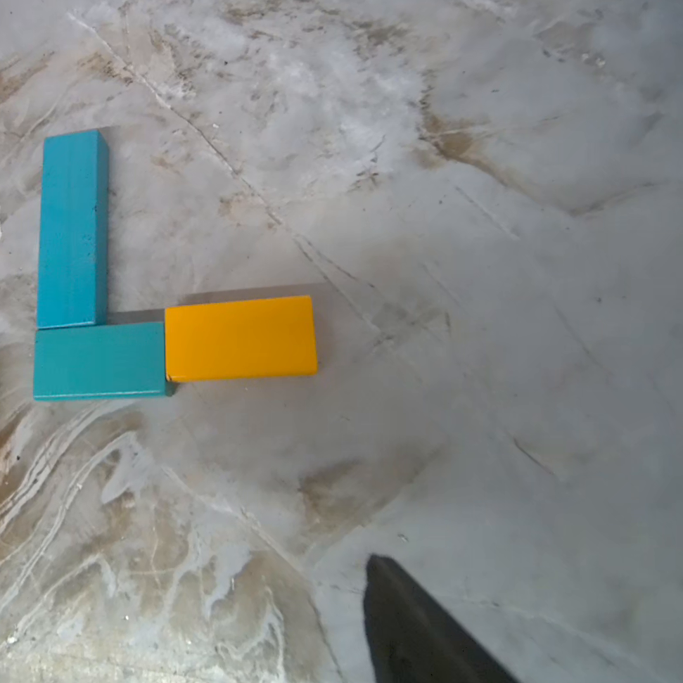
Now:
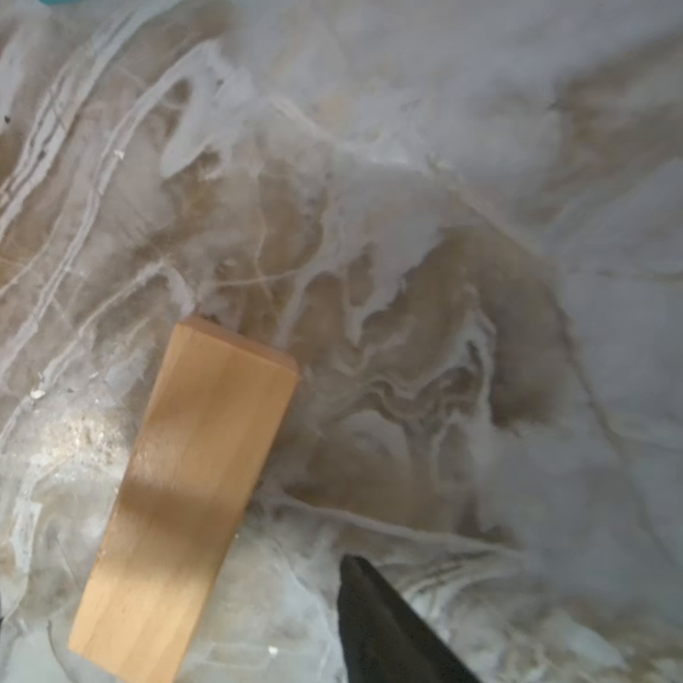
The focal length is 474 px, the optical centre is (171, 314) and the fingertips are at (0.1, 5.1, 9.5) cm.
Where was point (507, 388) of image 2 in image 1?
[292, 657]
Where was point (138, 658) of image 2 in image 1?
out of view
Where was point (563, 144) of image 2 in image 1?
[306, 511]
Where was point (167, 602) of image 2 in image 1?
out of view
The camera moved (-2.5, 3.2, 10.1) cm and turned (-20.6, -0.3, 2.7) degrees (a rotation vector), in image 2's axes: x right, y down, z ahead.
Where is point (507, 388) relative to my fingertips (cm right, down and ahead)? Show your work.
Same point in image 1: (292, 657)
Lens distortion: small
Without the rotation = (292, 657) rotated by (20.6, 0.3, -2.7) degrees = (285, 439)
Shift in x = 285 - 507 = -222 px
Pixels from centre = 285 - 171 = 114 px
Depth = (focal length * move right - pixels from centre * move ahead) / shift = (474 * (-2.5) - 114 * 10.1) / (-222) = (-1185 - 1151.4) / (-222) = -2336.4 / (-222) = 10.5 cm
Right of the camera: about 7.5 cm
Down from the camera: about 1.5 cm
Offset = (right, down, depth) - fingertips = (7.5, 1.5, 10.5) - (0.1, 5.1, 9.5) = (7.4, -3.6, 1.0) cm
Between the fingers? no
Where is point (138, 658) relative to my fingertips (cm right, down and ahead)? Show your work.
Same point in image 1: out of view, so can't triangulate
Depth by eye: about 12.0 cm
Right of the camera: about -0.8 cm
Down from the camera: about 8.1 cm
Offset = (right, down, depth) - fingertips = (-0.8, 8.1, 12.0) - (0.1, 5.1, 9.5) = (-0.9, 3.0, 2.5) cm
Between the fingers? no
